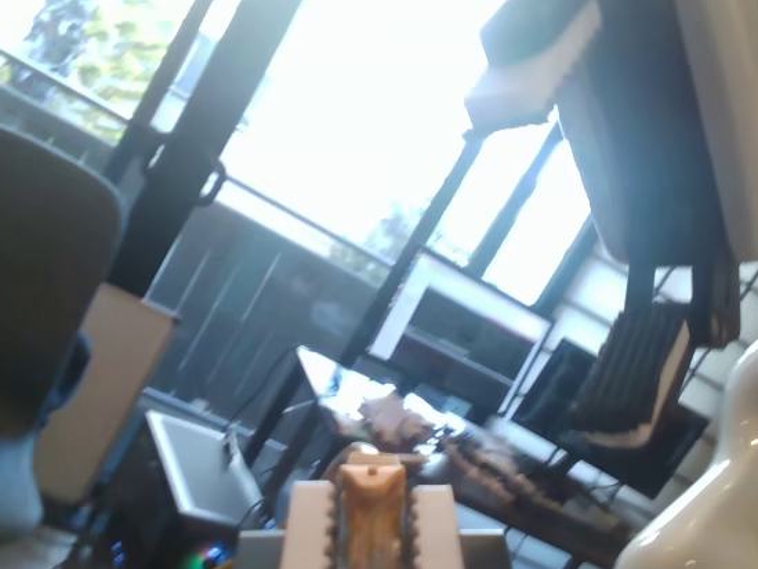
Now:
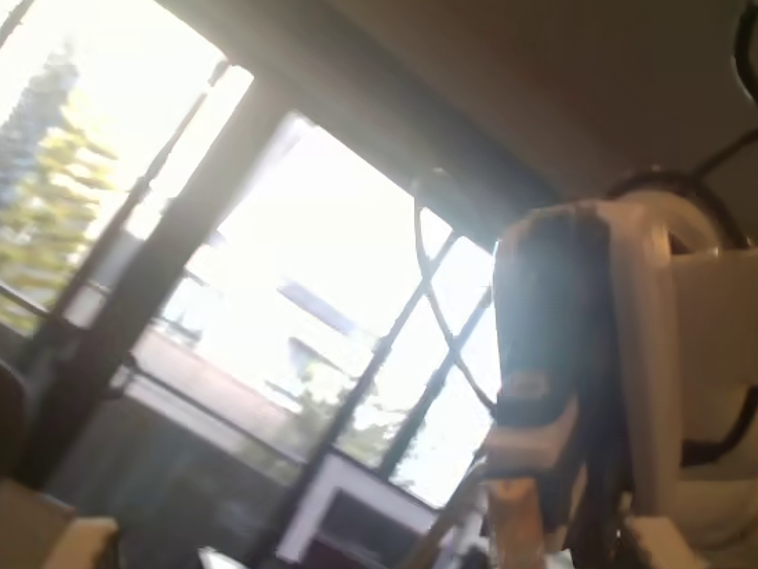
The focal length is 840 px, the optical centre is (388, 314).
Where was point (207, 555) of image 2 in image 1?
[304, 354]
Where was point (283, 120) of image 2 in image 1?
out of view
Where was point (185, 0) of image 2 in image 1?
out of view
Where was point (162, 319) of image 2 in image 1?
[246, 124]
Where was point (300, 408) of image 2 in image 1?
[390, 212]
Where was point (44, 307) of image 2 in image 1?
[128, 114]
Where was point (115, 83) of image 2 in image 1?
out of view
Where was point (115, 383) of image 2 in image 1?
[205, 190]
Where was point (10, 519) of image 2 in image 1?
[118, 322]
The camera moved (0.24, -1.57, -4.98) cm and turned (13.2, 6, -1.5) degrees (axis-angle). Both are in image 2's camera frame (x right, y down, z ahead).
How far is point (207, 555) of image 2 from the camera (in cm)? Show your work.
Match in image 1: (304, 354)
Lens distortion: small
With the camera's turn undone = (304, 354) rotated by (-13.2, -6, 1.5) degrees = (205, 553)
Parallax in x = 205 − 207 = -2 px, too small to triangulate
Depth ≈ 212.0 cm
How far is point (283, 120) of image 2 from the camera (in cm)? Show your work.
Match in image 1: out of view, so can't triangulate
Depth ≈ 257.1 cm
